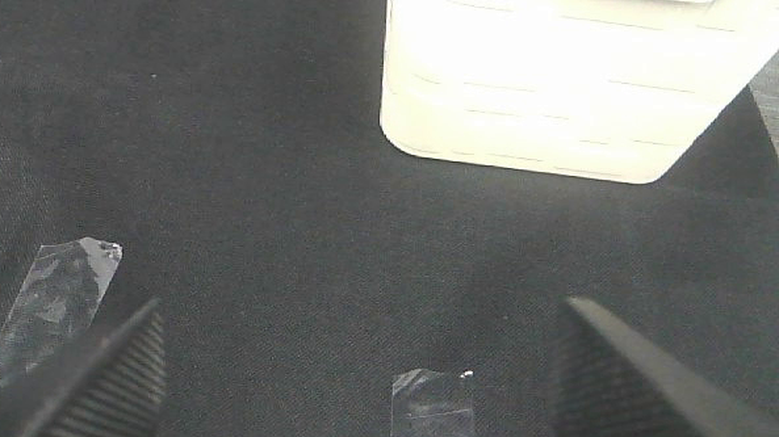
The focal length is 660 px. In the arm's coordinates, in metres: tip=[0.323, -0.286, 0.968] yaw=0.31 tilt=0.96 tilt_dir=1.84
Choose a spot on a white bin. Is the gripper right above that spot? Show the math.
White bin: pixel (556, 55)
Spot straight below the gripper: below the picture
Error right in the picture ≈ 0.128 m
Error up in the picture ≈ 0.225 m
Picture right, in the arm's axes = (cos(yaw), sin(yaw)) = (cos(0.31), sin(0.31)) = (0.952, 0.305)
Picture up, in the arm's axes = (-sin(yaw), cos(yaw)) = (-0.305, 0.952)
Move = error right × picture right + error up × picture up = 0.128 × (0.952, 0.305) + 0.225 × (-0.305, 0.952) = (0.053, 0.253) m
Target = tip + move = (0.323, -0.286) + (0.053, 0.253) = (0.376, -0.033) m
Distance to move = √(0.053² + 0.253²) = 0.258 m
Lined up (within 0.02 m)? 0.258 ≥ 0.02, so no
